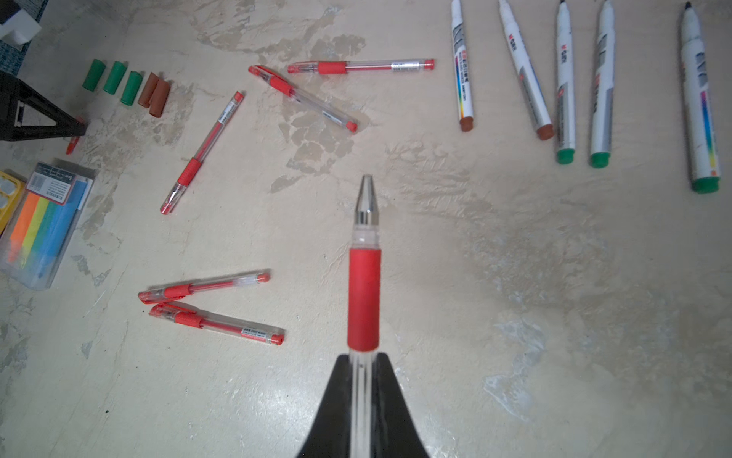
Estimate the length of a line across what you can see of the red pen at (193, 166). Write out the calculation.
Actual size ~ 15.2 cm
Opposite edges: (163, 214), (240, 92)
Size in pixels = sqrt((240 - 163)**2 + (214 - 92)**2) = 144 px
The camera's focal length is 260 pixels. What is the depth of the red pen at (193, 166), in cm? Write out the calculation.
Depth = focal length * actual size / size in pixels = 260 * 15.2 / 144 = 27.4 cm
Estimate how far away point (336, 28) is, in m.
0.280
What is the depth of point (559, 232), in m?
0.188
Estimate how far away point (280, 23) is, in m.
0.303
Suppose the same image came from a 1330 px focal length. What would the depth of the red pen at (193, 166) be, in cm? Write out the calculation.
Depth = focal length * actual size / size in pixels = 1330 * 15.2 / 144 = 140.4 cm
